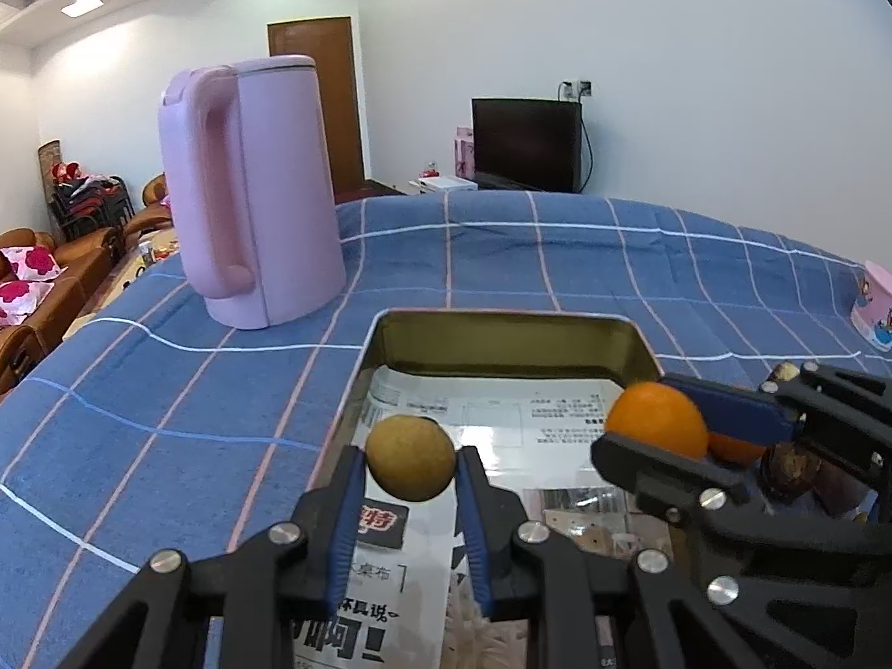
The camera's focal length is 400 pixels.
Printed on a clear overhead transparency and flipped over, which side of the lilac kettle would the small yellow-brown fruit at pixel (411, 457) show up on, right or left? left
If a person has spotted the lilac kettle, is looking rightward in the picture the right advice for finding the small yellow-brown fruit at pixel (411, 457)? yes
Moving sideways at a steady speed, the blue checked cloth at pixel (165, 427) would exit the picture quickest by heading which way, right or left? left
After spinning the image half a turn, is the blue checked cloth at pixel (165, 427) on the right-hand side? yes
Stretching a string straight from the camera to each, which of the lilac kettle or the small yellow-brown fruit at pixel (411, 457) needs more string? the lilac kettle
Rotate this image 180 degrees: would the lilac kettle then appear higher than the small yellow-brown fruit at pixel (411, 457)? no
